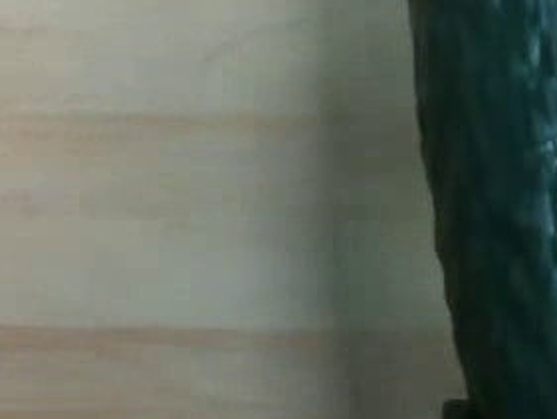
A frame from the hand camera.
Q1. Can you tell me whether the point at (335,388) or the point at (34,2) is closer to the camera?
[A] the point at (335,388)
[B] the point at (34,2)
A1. [A] the point at (335,388)

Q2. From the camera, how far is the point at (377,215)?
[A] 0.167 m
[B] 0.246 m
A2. [B] 0.246 m

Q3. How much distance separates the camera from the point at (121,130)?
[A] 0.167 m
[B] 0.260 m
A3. [B] 0.260 m

